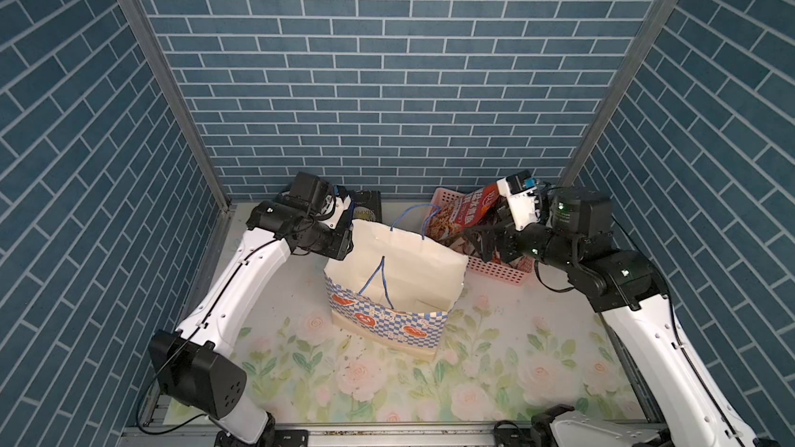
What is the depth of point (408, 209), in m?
0.809
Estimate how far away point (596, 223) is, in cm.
46.0
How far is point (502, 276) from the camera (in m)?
1.012
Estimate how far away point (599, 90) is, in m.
0.963
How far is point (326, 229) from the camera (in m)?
0.680
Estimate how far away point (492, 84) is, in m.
0.949
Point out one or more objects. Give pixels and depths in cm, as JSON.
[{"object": "aluminium corner frame post", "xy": [172, 81], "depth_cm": 92.0}]
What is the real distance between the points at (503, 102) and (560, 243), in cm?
61.2
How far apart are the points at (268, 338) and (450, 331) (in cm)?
48.2
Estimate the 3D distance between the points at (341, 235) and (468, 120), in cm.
59.1
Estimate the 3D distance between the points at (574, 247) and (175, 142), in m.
1.021
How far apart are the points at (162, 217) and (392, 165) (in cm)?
69.0
